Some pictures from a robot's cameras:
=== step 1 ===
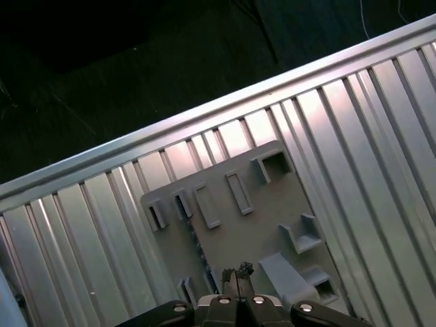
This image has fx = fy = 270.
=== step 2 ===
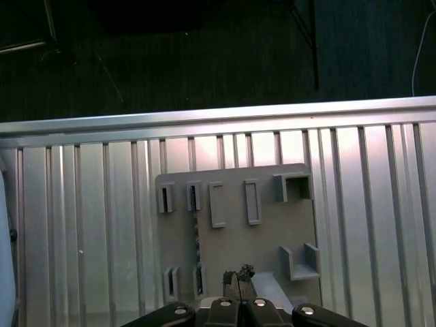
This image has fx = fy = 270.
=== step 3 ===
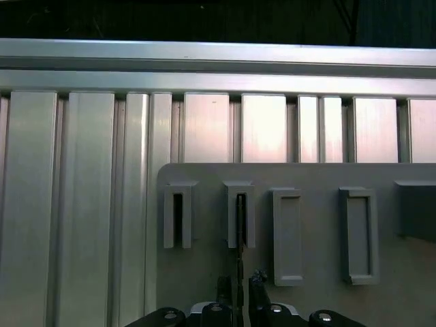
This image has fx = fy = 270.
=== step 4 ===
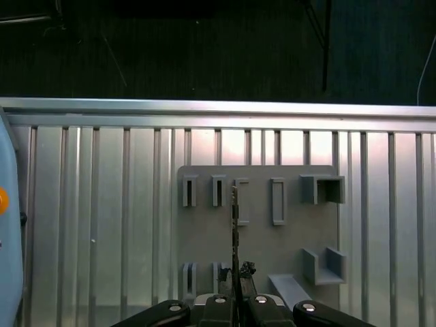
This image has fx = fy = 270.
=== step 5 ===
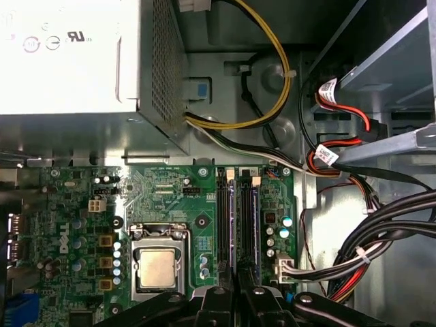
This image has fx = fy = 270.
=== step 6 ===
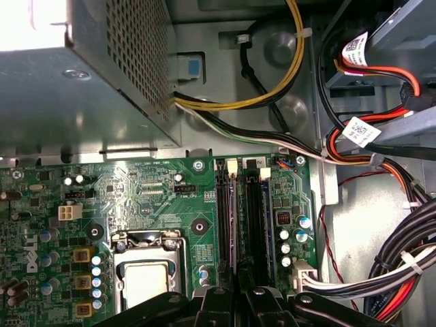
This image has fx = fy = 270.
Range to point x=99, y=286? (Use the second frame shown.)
About 35.8 centimetres.
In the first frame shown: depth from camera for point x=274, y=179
About 36.5 centimetres.
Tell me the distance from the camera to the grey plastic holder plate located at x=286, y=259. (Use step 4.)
About 34.6 centimetres.
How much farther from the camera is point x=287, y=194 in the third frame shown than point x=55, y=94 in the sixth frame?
8.6 centimetres.
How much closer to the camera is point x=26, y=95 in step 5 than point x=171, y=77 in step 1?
108.3 centimetres.
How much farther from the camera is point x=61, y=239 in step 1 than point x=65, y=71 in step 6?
29.6 centimetres.
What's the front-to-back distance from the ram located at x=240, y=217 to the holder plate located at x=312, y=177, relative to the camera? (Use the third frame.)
About 2.3 centimetres.
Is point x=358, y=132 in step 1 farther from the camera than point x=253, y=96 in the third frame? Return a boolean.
True
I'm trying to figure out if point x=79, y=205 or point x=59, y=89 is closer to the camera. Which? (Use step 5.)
Point x=59, y=89.
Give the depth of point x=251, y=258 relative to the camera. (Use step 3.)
About 17.1 centimetres.
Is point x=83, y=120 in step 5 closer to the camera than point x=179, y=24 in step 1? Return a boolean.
True
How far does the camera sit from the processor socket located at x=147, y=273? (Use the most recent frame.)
About 18.4 centimetres.
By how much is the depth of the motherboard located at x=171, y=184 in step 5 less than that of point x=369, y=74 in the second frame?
96.2 centimetres.
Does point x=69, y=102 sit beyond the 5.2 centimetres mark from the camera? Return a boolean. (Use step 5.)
True
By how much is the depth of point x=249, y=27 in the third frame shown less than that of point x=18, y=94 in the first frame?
16.8 centimetres.
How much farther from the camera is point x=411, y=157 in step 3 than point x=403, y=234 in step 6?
4.7 centimetres.
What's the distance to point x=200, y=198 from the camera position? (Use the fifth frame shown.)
About 23.6 centimetres.
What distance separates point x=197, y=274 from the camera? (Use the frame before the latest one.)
About 23.1 centimetres.
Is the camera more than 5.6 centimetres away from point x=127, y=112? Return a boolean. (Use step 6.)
True
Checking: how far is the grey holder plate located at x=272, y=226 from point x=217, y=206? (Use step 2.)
About 7.8 centimetres.
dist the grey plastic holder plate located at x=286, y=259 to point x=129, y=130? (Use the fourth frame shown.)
About 26.3 centimetres.
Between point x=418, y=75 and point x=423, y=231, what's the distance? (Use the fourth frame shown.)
About 118.0 centimetres.
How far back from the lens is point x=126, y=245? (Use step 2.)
About 36.1 centimetres.
